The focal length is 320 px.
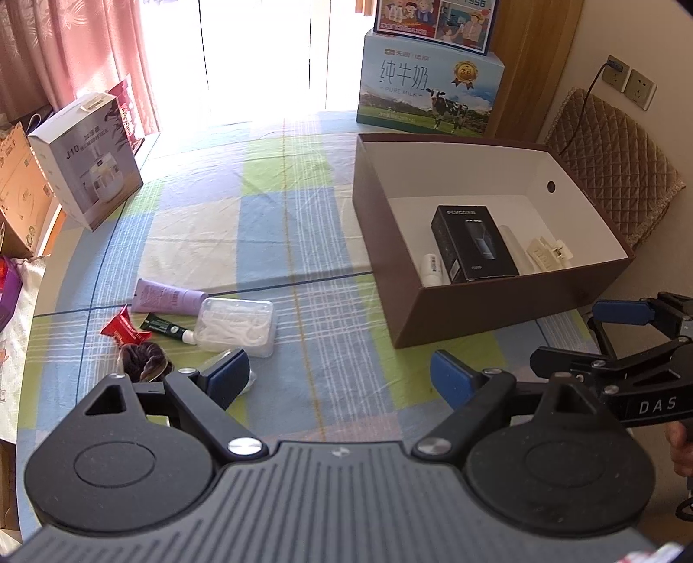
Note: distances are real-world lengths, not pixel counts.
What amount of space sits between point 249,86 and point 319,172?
1.34 metres

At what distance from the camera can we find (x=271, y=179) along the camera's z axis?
511 millimetres

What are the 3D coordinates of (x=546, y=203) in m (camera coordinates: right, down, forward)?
(0.365, -0.129, 0.477)

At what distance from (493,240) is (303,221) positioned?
10.45 inches

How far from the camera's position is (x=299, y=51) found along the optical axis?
1.38m

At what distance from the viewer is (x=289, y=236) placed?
0.44m

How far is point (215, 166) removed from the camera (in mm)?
529

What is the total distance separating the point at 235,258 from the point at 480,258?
313 millimetres

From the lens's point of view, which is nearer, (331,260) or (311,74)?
(331,260)

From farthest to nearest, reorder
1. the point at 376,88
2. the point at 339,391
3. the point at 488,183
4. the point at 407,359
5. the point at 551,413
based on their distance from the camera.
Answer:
the point at 376,88 → the point at 488,183 → the point at 407,359 → the point at 339,391 → the point at 551,413

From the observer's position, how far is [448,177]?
1.546ft

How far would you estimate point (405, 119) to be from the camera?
2.001ft

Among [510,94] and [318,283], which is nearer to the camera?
[318,283]

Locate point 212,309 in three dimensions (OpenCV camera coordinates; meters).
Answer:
(-0.140, 0.036, 0.336)

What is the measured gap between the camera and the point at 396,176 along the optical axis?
45.8 centimetres

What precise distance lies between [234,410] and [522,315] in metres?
0.34

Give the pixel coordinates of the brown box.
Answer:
[498,305]

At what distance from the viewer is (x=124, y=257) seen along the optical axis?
1.308 ft
